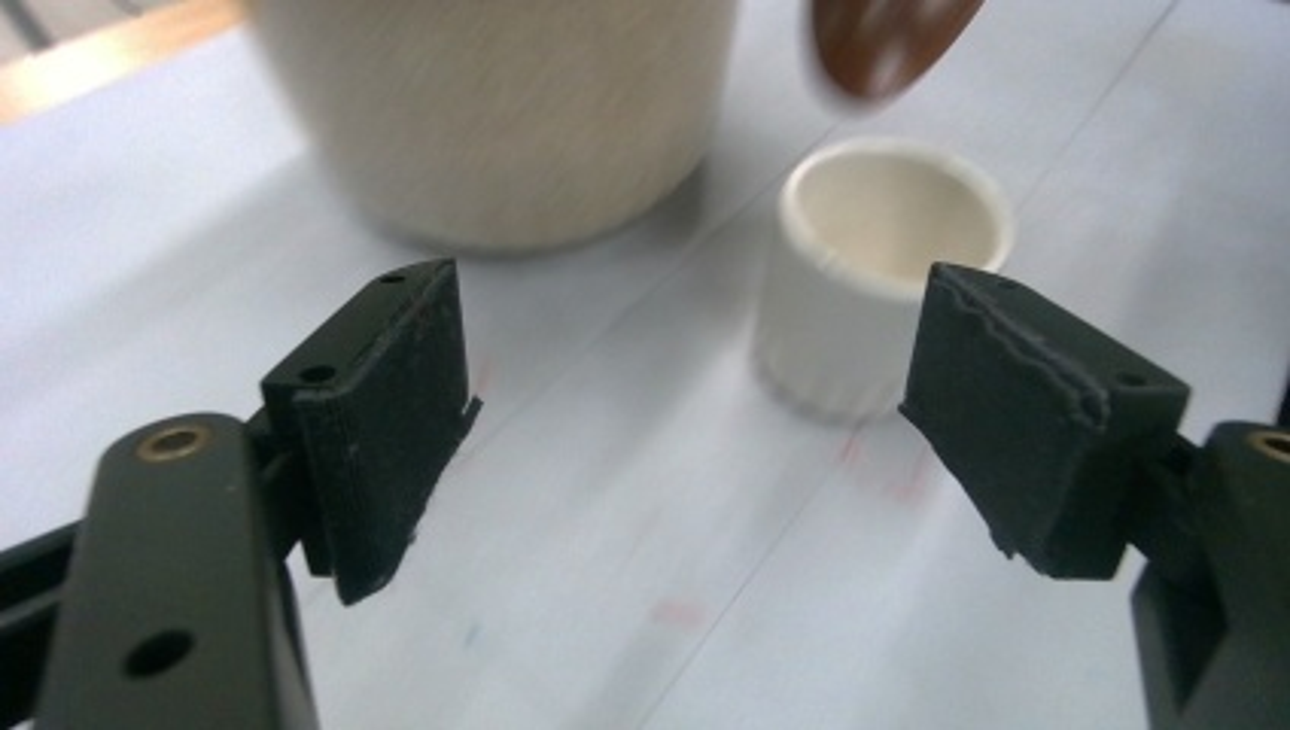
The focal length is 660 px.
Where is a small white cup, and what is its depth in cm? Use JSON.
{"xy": [892, 208], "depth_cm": 20.9}
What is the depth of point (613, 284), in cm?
25.8
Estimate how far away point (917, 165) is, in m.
0.199
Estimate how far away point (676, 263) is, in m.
0.265
